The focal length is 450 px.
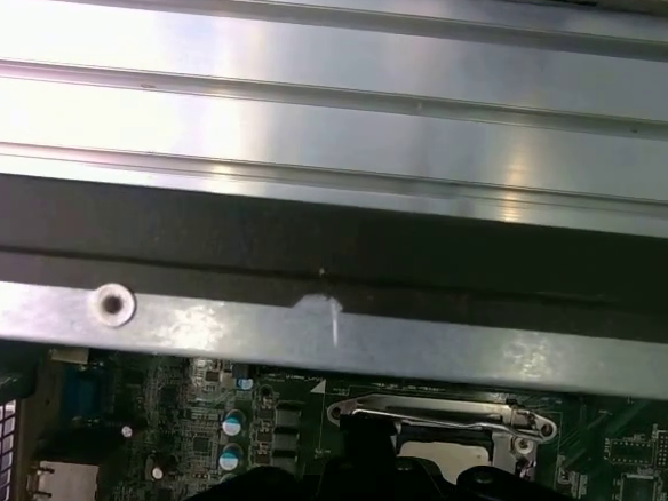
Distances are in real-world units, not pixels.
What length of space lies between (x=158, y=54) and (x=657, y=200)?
253 mm

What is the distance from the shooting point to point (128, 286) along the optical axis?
5.1 centimetres

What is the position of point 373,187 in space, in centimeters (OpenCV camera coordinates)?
(2.0, -3.1, 22.4)

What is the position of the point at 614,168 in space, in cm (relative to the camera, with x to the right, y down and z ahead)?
(14.0, -4.1, 22.3)

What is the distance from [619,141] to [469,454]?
169 millimetres

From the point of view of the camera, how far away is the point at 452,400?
0.199 m

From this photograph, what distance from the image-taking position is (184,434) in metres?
0.201

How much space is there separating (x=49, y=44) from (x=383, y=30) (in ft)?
0.521

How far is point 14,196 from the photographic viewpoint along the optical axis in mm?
51

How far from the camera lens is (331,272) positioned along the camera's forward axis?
51mm

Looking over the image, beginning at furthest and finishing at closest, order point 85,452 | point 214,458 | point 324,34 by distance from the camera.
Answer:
point 324,34
point 214,458
point 85,452

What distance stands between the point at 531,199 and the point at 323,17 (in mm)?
136

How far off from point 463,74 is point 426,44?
24 millimetres

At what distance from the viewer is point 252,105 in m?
0.220

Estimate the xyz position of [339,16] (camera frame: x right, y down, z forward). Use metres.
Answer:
(0.003, -0.114, 0.222)

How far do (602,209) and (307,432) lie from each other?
0.179m

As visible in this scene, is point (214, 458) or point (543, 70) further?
point (543, 70)

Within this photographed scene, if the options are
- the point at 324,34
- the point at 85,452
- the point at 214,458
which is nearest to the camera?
the point at 85,452

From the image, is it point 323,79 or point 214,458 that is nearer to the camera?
point 214,458

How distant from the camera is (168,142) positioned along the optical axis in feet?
0.713

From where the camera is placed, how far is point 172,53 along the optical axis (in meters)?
0.215

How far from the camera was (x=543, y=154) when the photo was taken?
0.736ft
